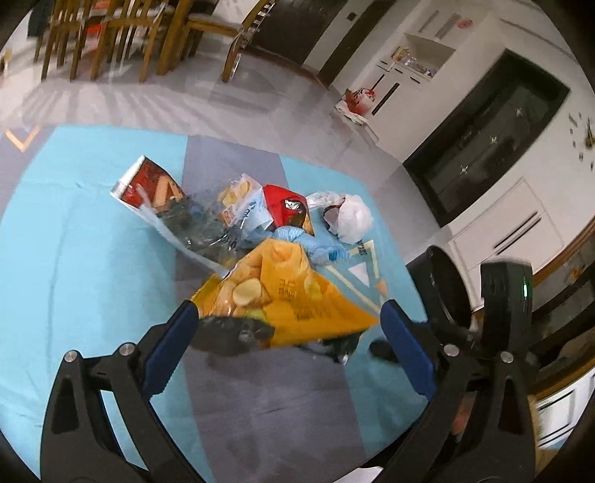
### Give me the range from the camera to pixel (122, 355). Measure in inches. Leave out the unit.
2.4

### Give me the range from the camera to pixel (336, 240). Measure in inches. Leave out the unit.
13.8

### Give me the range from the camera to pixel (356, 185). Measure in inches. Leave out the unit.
19.8

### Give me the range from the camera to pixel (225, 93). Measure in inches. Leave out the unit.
46.9

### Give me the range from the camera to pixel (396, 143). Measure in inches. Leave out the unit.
80.7

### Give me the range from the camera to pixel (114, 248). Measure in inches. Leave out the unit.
7.0

